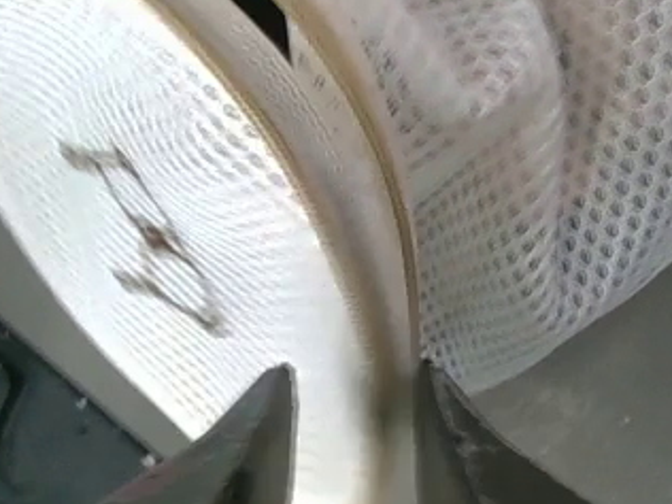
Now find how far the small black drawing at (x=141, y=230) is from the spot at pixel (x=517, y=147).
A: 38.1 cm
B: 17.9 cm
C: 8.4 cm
C
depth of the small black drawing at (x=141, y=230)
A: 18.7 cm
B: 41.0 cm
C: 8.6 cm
A
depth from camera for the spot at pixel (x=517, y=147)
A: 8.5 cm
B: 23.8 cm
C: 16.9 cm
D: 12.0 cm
C
